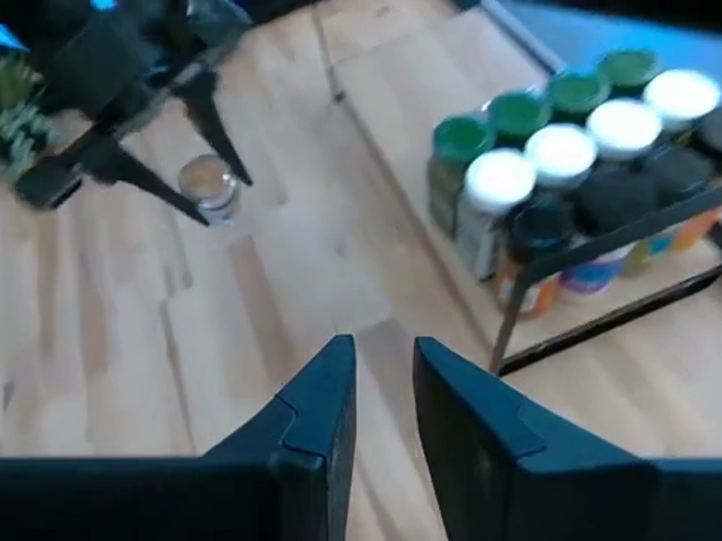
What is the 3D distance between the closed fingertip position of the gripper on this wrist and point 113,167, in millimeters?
260

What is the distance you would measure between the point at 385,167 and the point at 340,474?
1.489ft

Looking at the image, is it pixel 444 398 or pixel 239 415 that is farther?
pixel 239 415

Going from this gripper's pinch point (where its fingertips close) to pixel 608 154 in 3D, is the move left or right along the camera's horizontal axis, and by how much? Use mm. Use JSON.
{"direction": "right", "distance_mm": 162}

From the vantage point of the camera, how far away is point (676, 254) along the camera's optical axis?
1.310 ft

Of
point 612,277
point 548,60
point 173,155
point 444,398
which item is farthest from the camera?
point 173,155

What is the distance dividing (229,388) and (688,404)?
38.3cm

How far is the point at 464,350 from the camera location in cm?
43.5

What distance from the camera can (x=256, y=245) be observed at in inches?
20.65

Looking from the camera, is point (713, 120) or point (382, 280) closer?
point (713, 120)

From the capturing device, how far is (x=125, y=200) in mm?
590

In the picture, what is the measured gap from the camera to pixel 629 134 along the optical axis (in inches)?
13.21

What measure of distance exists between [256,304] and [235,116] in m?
0.286

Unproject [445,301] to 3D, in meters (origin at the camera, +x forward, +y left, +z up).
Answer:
(0.461, -0.079, -0.029)

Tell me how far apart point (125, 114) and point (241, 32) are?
0.093m

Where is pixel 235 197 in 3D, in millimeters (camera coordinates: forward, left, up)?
(339, 89, 51)

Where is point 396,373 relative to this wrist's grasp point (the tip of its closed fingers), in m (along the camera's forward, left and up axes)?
(0.324, -0.025, -0.072)

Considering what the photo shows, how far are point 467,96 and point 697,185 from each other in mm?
273

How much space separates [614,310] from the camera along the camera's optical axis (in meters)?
0.387

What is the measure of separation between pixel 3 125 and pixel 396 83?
1.637ft

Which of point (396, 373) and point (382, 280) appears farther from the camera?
point (382, 280)

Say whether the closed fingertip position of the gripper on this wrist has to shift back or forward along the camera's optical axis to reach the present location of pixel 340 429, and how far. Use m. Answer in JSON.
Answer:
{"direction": "back", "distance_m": 0.040}

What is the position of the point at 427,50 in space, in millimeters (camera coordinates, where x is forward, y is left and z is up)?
(575, -78, 259)

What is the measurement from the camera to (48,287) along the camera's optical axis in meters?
0.539

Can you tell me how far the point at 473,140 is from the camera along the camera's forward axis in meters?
0.353

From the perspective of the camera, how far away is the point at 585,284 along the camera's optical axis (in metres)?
0.365

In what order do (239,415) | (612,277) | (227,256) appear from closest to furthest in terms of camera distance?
(612,277), (239,415), (227,256)
